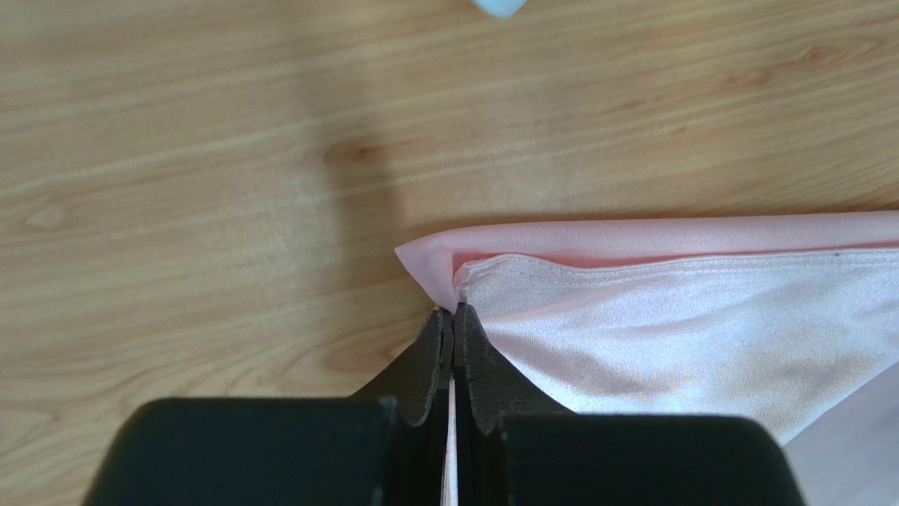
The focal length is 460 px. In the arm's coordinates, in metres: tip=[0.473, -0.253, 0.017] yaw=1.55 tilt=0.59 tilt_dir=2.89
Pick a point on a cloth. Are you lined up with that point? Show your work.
Cloth: pixel (722, 315)
Where the gripper would land: (453, 313)
Error right in the picture ~ 0.100 m
Error up in the picture ~ -0.007 m
Picture right, in the arm's axes = (cos(yaw), sin(yaw)) = (cos(1.55), sin(1.55)) = (0.021, 1.000)
Picture up, in the arm's axes = (-sin(yaw), cos(yaw)) = (-1.000, 0.021)
Move = error right * picture right + error up * picture up = 0.100 * (0.021, 1.000) + (-0.007) * (-1.000, 0.021) = (0.009, 0.100) m
New position = tip + move = (0.473, -0.253) + (0.009, 0.100) = (0.482, -0.153) m
Distance to move = sqrt(0.009**2 + 0.100**2) = 0.100 m
Lined up (within 0.02 m)? 0.100 >= 0.02, so no
